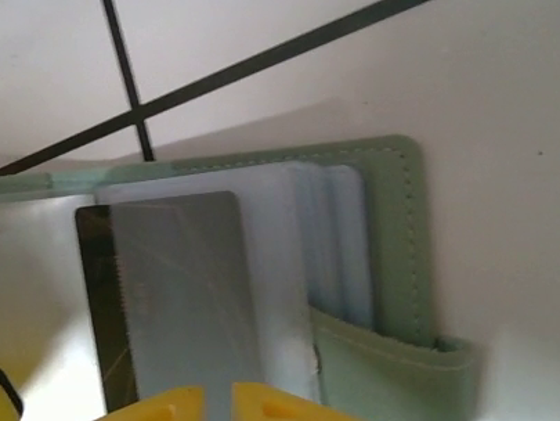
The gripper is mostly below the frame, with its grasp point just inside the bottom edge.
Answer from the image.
tool tip to the credit card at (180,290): 1.7 inches.
